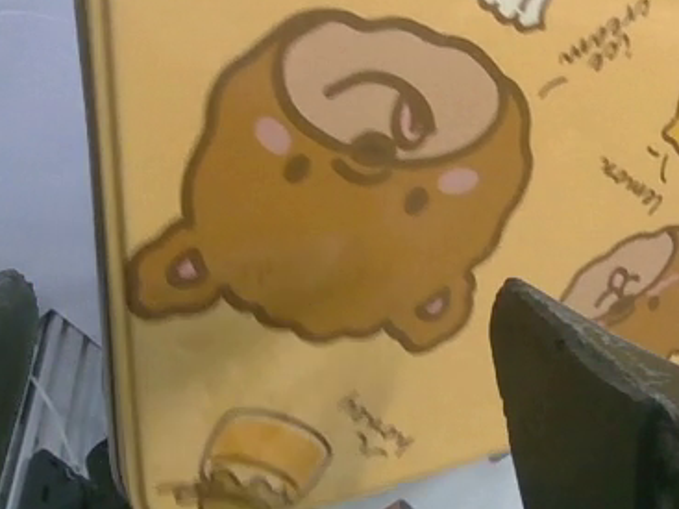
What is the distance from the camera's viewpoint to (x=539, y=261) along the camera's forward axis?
19.1 cm

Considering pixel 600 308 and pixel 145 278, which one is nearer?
pixel 145 278

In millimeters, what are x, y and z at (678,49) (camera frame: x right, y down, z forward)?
(76, -46, 181)

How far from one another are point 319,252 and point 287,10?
0.164 feet

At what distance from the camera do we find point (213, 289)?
0.155 meters

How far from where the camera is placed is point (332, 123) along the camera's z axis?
0.494 ft

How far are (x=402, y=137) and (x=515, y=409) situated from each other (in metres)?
0.057

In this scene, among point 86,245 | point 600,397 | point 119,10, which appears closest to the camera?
point 600,397

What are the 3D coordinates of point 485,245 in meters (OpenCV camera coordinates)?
(0.032, -0.002, 0.182)

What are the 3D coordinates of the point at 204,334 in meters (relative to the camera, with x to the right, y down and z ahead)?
(-0.027, 0.016, 0.159)

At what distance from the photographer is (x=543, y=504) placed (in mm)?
121

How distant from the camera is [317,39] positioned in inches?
5.55

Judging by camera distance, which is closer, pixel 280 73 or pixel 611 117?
pixel 280 73

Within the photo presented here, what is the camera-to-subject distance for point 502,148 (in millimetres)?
172

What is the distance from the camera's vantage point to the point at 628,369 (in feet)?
0.326

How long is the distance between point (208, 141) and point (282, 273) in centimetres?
3.3

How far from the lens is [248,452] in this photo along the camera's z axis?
178mm

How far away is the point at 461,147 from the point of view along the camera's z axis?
0.167m

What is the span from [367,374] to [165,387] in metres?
0.047

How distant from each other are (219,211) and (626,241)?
0.351 feet

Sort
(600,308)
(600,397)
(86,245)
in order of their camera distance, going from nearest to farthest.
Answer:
(600,397) < (600,308) < (86,245)
